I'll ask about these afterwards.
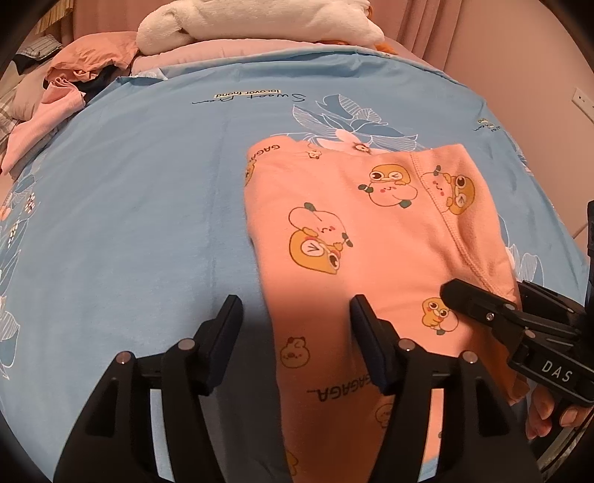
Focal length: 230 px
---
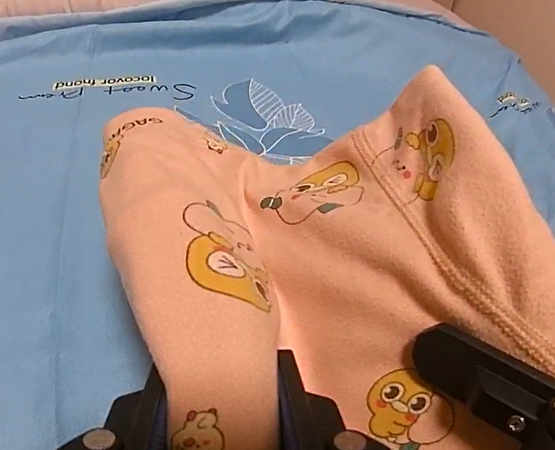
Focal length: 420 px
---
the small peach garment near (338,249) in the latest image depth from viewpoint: 14 centimeters
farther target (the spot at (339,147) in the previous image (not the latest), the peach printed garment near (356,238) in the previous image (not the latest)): The spot at (339,147) in the previous image (not the latest)
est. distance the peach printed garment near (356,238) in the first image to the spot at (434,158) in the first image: 10 centimeters
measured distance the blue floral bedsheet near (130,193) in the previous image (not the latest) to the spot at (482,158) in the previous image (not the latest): 53 centimeters
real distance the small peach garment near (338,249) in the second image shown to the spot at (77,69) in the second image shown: 38 centimeters
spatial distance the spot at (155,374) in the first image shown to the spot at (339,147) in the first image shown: 25 centimeters
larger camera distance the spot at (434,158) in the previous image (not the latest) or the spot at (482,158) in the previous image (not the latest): The spot at (482,158) in the previous image (not the latest)
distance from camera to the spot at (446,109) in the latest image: 16 centimeters
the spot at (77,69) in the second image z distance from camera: 39 centimeters
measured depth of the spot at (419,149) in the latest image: 16 centimeters
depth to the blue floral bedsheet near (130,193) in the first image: 16 centimeters
